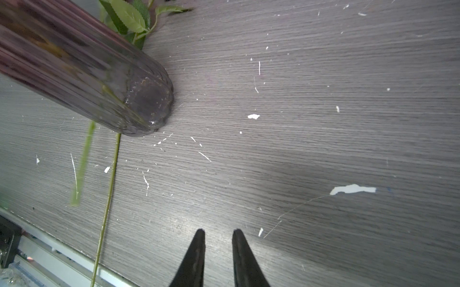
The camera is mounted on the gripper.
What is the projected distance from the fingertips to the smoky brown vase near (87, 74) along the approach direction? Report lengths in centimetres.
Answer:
about 11 cm
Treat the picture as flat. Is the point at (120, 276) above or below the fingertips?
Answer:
below
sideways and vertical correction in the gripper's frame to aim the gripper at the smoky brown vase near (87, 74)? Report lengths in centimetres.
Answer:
12 cm left; 7 cm up
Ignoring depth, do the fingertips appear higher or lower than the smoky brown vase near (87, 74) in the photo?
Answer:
lower
